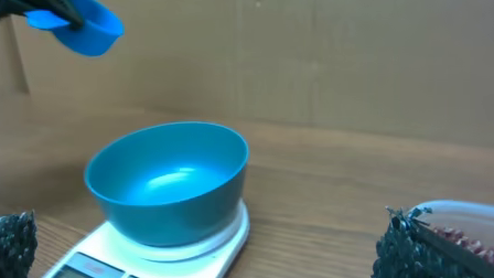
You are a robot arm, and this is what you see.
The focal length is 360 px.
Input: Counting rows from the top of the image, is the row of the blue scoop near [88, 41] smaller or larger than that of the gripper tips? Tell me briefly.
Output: The row number is smaller for the blue scoop near [88, 41].
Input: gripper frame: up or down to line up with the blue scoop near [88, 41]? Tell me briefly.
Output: Go down.
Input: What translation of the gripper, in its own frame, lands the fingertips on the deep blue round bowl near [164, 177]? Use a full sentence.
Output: Move the gripper 6.1 centimetres left, 19.8 centimetres down and 29.4 centimetres forward.
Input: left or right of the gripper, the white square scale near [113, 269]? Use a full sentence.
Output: Horizontally, the white square scale is offset from the gripper to the left.
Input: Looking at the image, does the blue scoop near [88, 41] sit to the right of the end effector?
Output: No
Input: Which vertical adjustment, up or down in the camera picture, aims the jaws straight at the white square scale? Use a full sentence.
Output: Seen from the hand camera, aiming at the white square scale calls for a shift down.
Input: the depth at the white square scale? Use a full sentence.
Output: The distance between the camera and the white square scale comes out to 34.1 centimetres.
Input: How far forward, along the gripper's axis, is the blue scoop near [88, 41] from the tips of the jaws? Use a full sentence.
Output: Only counting the approach direction, the blue scoop near [88, 41] is forward of the fingertip plane by 31.5 centimetres.
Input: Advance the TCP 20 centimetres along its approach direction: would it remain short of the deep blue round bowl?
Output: Yes
